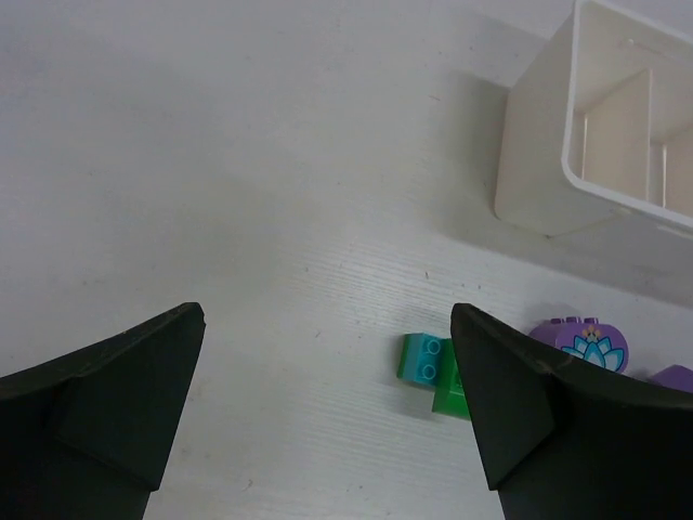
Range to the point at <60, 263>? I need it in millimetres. Roughly 256mm from the viewpoint.
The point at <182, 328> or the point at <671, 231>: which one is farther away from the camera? I think the point at <671, 231>.
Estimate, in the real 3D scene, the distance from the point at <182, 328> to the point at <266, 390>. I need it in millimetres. I'd say 151mm.
